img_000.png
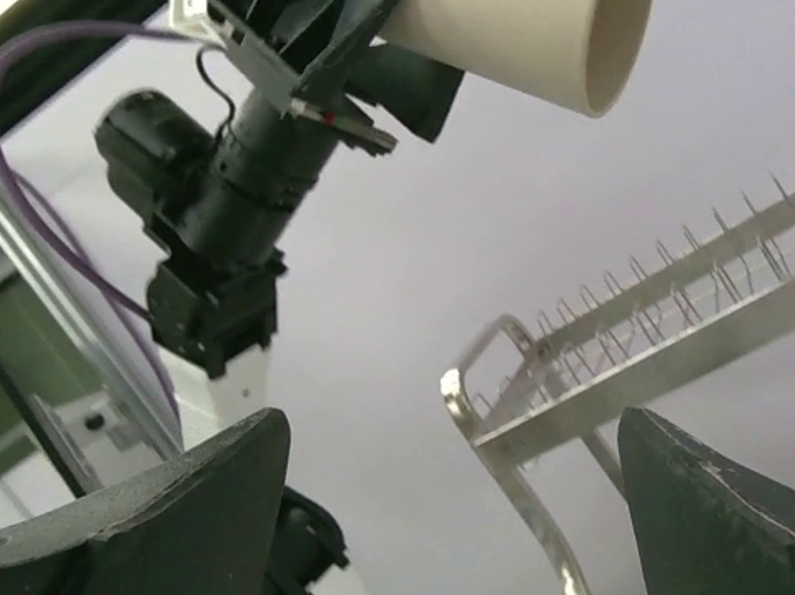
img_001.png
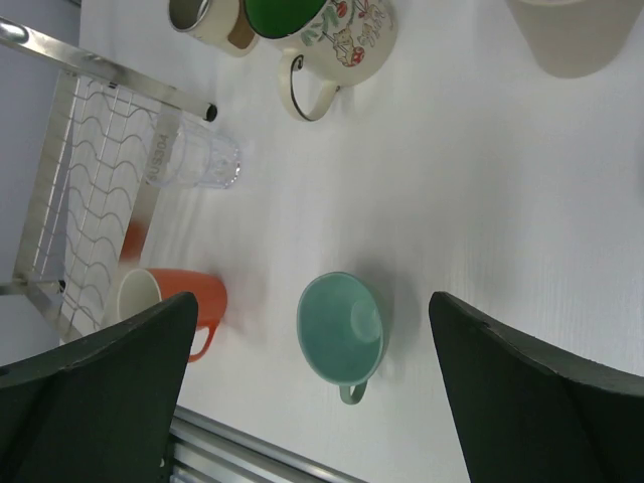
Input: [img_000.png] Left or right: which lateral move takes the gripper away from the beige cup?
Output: left
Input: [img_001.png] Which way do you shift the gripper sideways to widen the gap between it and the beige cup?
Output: right
